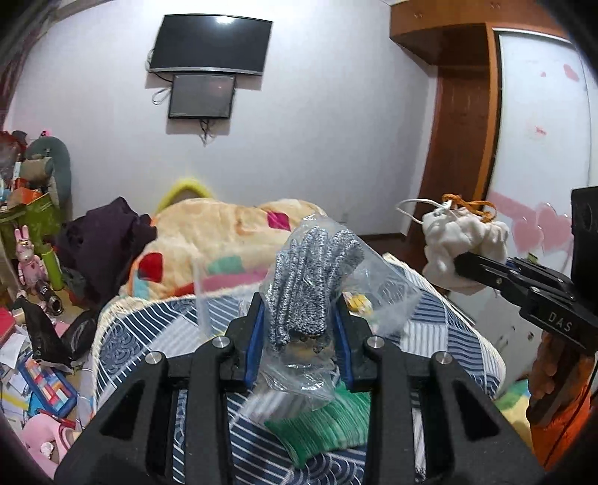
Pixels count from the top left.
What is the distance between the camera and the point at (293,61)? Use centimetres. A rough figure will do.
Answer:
Measured from the camera, the point at (293,61) is 124 cm away.
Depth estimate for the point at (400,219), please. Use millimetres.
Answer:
The point at (400,219) appears at a camera distance of 2378 mm.
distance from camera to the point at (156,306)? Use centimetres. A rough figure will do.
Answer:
In this image, the depth of the point at (156,306) is roughly 29 cm.
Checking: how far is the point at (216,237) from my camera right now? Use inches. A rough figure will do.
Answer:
From the lens, the point at (216,237) is about 27 in away.
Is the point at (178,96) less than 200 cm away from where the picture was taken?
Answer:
Yep.
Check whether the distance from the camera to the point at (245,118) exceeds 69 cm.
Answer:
Yep.
